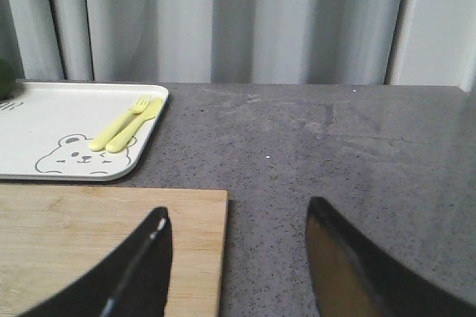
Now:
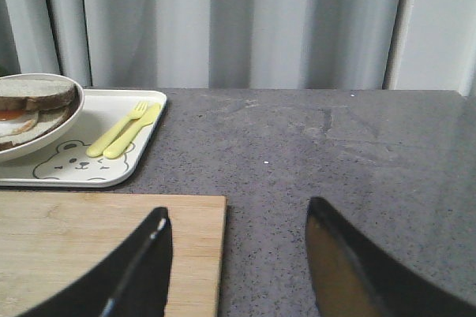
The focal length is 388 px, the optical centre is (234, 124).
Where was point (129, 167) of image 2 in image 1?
[131, 161]
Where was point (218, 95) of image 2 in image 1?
[220, 89]
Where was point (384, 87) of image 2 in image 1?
[385, 83]
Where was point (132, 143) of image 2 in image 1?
[134, 137]
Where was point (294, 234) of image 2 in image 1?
[296, 228]
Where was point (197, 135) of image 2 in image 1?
[199, 129]
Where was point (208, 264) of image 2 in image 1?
[210, 257]
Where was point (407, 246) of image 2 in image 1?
[408, 241]
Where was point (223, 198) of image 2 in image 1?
[225, 192]
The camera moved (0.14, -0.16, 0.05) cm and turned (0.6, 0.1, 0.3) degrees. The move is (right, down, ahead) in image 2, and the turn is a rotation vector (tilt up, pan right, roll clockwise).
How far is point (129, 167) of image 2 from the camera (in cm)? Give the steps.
Same point in image 1: (131, 161)
Lens distortion: small
With the camera's turn undone = (131, 161) rotated by (-0.6, -0.1, -0.3) degrees = (130, 166)
Shift in x = 130 - 129 = 1 px, too small to triangulate
Estimated depth ≈ 47.9 cm
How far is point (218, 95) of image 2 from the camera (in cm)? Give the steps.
Same point in image 1: (220, 89)
Lens distortion: small
With the camera's turn undone = (220, 89) rotated by (-0.6, -0.1, -0.3) degrees = (219, 93)
Shift in y = 93 - 95 = -2 px, too small to triangulate
Estimated depth ≈ 69.2 cm
